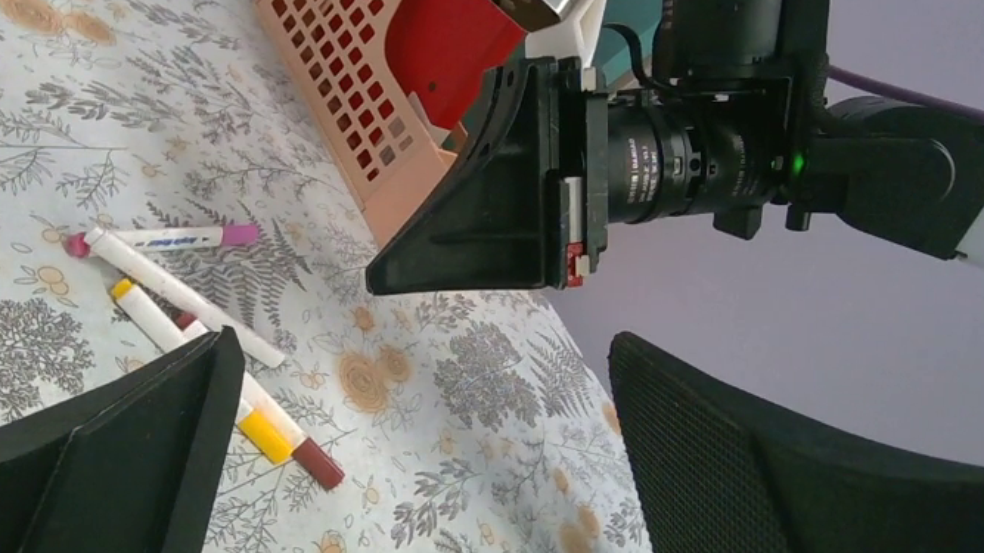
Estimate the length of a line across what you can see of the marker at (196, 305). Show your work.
Physical size ≈ 12.3 cm
Edge pixels: (87, 233), (281, 362)
Size in the image = √((281 − 87)² + (362 − 233)²) = 233 px
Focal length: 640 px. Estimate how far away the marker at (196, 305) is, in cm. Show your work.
Depth = focal length × physical size / size in the image = 640 × 12.3 / 233 = 33.8 cm
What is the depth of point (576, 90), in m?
0.27
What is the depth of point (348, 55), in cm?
56.0
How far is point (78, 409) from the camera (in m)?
0.10
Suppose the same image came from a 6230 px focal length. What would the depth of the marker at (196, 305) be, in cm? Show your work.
Depth = focal length × physical size / size in the image = 6230 × 12.3 / 233 = 328.9 cm
